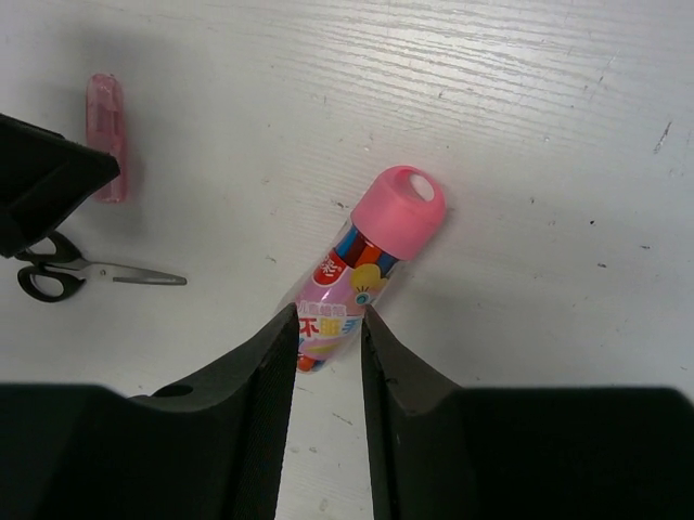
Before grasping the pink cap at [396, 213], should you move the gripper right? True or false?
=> true
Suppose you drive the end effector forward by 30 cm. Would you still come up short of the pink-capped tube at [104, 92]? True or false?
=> false
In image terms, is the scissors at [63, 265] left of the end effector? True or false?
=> true
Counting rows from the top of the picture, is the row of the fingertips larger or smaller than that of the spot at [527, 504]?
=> smaller
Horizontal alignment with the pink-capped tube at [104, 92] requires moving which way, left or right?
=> left
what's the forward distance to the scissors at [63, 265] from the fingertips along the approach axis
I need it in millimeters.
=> roughly 130 mm
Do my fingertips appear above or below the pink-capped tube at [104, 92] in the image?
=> below
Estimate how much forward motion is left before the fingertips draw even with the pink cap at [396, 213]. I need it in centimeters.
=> roughly 7.5 cm
